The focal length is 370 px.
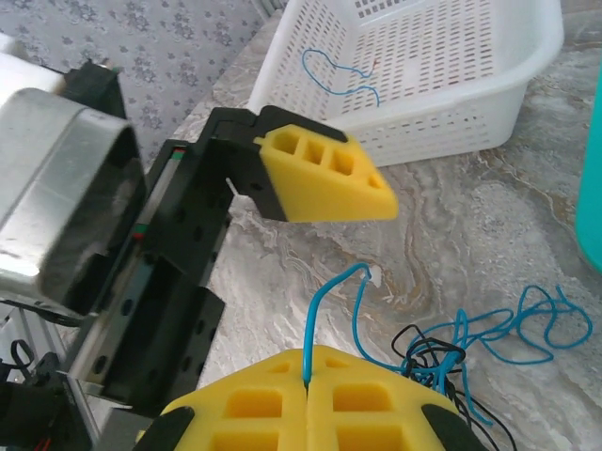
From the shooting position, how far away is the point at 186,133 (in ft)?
2.18

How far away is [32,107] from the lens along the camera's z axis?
77mm

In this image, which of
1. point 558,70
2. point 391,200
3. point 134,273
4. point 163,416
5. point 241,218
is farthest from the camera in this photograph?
point 241,218

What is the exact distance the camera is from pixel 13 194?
7.1cm

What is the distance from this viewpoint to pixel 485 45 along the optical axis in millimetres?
389

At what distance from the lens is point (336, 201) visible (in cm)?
16.4

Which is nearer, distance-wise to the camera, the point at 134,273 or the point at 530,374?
the point at 134,273

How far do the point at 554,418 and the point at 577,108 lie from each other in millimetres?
247

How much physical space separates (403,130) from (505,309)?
15.6cm

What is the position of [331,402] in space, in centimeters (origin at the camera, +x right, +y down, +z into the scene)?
(0.5, 3.2, 6.5)

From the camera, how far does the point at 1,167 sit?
72 millimetres

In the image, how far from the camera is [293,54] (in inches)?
16.97

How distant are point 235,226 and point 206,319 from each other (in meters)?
0.30

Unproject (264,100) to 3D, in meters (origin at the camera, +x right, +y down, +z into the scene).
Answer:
(-0.039, -0.131, 0.381)

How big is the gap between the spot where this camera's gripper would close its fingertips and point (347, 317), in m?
0.23

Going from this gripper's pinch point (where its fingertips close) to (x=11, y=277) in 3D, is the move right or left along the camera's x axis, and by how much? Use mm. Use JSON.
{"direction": "left", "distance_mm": 60}

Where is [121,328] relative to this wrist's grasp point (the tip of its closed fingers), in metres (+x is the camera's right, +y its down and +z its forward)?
(-0.065, 0.001, 0.036)

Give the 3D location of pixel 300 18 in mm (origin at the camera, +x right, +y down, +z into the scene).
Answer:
(-2, -260, 456)

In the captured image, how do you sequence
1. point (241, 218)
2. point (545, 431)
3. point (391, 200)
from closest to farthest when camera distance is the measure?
point (391, 200) < point (545, 431) < point (241, 218)

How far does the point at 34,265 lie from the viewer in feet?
0.24

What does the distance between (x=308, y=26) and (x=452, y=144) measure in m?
0.27

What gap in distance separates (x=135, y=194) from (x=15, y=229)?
0.05m

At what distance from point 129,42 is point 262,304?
0.56 m

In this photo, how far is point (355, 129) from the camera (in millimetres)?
279

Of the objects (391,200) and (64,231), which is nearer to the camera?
(64,231)

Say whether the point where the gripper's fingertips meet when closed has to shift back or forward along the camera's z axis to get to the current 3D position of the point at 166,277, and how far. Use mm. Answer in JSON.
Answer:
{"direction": "forward", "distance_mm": 53}

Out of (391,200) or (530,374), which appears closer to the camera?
(391,200)
